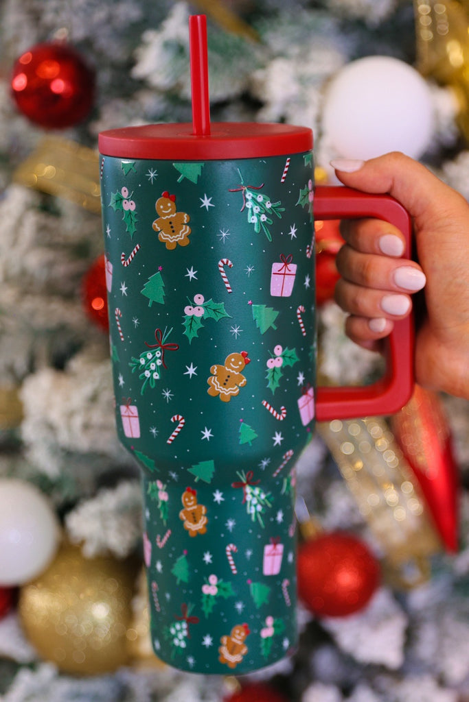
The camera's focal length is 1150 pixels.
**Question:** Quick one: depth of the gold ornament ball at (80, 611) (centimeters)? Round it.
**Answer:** 79 centimeters

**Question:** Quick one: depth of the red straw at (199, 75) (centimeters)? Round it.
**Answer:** 54 centimeters

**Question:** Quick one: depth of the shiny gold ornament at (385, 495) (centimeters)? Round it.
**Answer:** 78 centimeters

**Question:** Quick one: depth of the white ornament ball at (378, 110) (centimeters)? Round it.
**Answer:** 69 centimeters

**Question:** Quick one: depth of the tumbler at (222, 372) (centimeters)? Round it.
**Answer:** 54 centimeters

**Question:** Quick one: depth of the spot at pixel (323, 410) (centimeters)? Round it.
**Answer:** 59 centimeters

